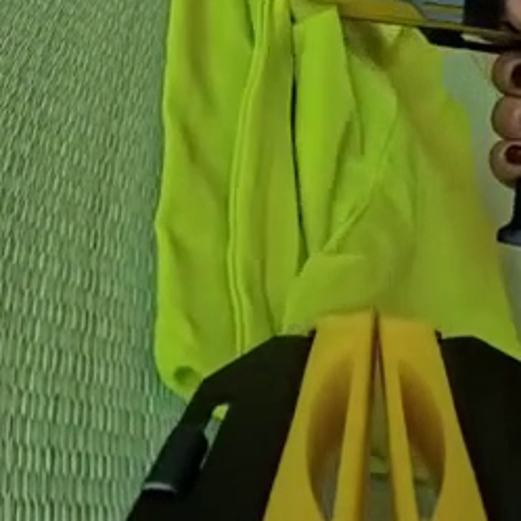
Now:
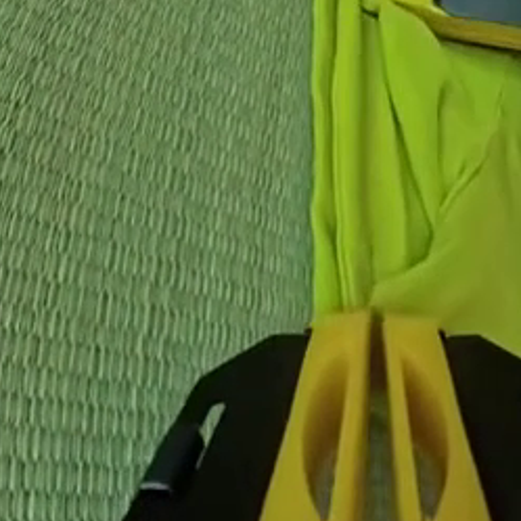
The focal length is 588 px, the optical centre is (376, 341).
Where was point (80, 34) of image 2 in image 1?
out of view
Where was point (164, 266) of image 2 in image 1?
out of view
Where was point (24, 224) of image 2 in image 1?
out of view
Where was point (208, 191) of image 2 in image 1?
[38, 213]
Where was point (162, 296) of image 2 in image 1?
out of view
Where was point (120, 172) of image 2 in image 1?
out of view
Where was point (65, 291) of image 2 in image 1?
out of view
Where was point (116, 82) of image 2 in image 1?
out of view
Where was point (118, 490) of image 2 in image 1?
out of view
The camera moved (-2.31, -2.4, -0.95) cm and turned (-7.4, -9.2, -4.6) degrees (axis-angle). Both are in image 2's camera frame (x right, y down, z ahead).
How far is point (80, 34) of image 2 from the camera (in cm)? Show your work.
In image 1: out of view, so can't triangulate
Depth ≈ 16.7 cm
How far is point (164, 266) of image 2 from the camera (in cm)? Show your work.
In image 1: out of view, so can't triangulate
Depth ≈ 18.6 cm
